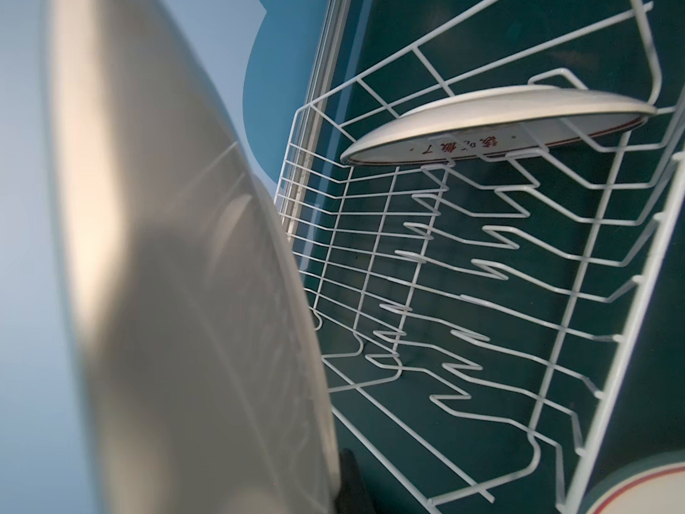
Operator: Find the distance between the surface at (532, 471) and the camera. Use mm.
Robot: Approx. 246mm
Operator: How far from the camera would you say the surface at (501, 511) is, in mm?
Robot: Approx. 254mm
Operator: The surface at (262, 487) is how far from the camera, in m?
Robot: Approx. 0.049m
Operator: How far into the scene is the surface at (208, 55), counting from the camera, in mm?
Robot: Approx. 488mm
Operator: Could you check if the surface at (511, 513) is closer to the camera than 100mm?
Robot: No
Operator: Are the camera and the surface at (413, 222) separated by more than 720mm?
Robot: No
